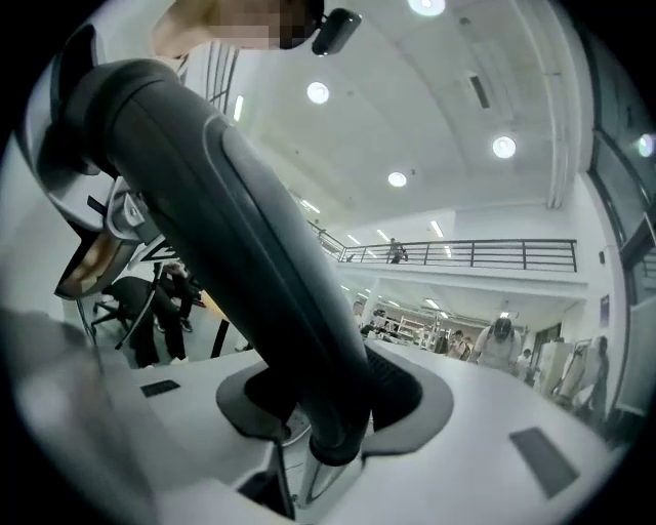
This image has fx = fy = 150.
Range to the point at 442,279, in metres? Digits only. 3.36
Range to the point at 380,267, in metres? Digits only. 4.94
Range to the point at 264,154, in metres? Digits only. 5.57
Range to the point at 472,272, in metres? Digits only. 2.78
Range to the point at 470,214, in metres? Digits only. 3.48
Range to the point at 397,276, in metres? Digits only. 4.43
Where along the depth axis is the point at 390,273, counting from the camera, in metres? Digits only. 4.66
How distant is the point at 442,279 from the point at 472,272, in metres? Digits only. 0.74
